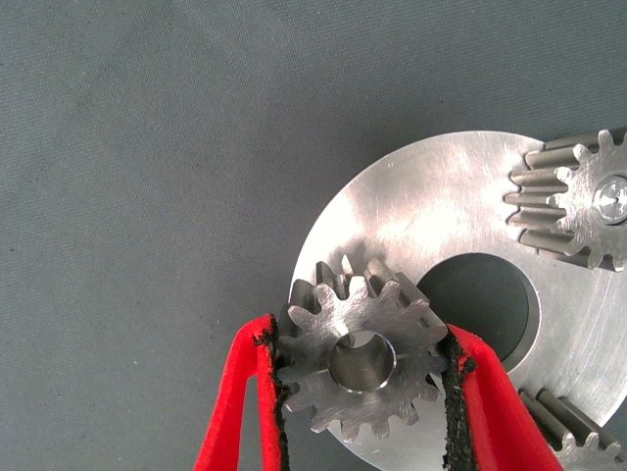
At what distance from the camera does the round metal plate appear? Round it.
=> About 13 cm from the camera.
